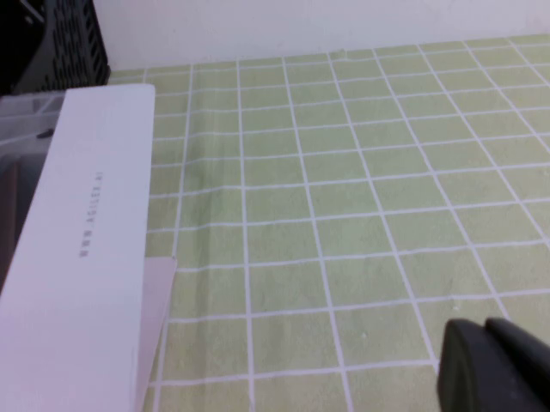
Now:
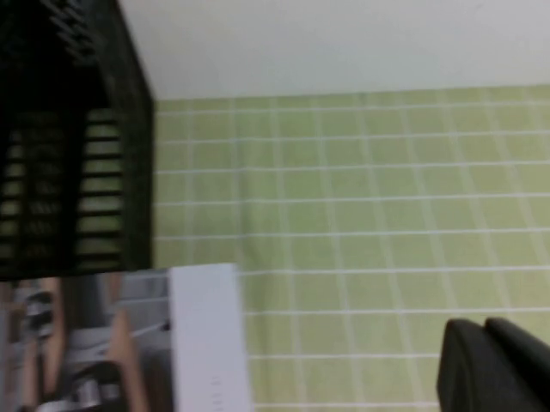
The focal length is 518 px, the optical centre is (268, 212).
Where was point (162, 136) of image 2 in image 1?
hidden
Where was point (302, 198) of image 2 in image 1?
[267, 131]
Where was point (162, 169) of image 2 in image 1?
hidden
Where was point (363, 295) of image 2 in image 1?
[342, 205]
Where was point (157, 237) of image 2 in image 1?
hidden
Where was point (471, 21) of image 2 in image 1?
out of view
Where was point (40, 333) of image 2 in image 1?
out of view
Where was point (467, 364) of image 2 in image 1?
on the gripper
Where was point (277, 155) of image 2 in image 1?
[238, 101]
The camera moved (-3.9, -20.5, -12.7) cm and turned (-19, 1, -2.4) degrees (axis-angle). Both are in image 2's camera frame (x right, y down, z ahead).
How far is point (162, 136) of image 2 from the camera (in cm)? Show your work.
Match in image 1: hidden, so can't triangulate
Depth ≈ 57.8 cm
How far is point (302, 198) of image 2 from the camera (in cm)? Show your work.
Match in image 1: (267, 131)
Lens distortion: small
With the camera's turn undone = (267, 131) rotated by (19, -1, 2.4) degrees = (265, -62)
Disparity in y = -62 - 198 = -260 px
Pixels from centre = -62 - 212 = -274 px
Depth = (focal length * move down - pixels from centre * move ahead) / disparity = (518 * (-20.5) - (-274) * (-12.7)) / (-260) = (-10619 - 3479.8) / (-260) = -14098.8 / (-260) = 54.2 cm
